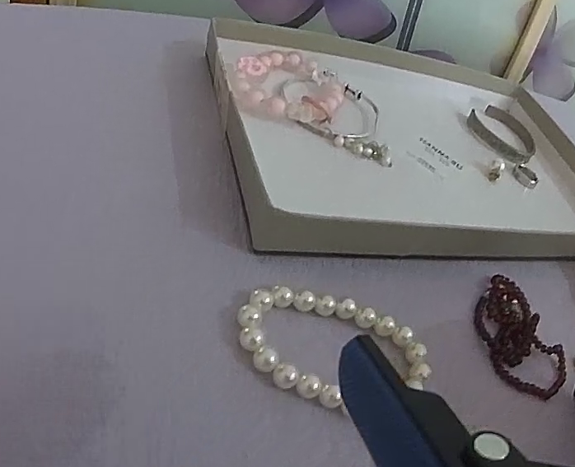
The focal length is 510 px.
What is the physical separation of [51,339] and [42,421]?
1.26 inches

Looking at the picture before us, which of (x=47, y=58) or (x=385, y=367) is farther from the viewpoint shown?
(x=47, y=58)

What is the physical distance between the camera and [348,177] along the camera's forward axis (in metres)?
0.282

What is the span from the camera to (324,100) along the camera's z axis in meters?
0.319

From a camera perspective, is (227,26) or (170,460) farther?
(227,26)

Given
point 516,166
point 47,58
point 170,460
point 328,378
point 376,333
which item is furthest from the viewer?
point 516,166

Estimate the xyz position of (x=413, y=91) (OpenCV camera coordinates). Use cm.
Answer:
(10.5, -11.0, 38.8)

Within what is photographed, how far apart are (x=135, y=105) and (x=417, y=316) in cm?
18.9

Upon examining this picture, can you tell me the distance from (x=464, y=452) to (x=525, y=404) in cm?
16.2

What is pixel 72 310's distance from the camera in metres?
0.173

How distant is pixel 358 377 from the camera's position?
110 mm

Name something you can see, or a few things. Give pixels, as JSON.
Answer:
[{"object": "pearl bracelet", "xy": [324, 346]}]

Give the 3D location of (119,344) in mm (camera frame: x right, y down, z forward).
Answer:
(-59, 40, 171)

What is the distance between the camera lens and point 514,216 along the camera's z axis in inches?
12.43

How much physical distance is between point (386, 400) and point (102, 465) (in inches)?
3.77

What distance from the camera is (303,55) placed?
0.355 metres

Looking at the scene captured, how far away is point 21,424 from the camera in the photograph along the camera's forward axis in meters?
0.138

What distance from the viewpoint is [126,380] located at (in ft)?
0.533
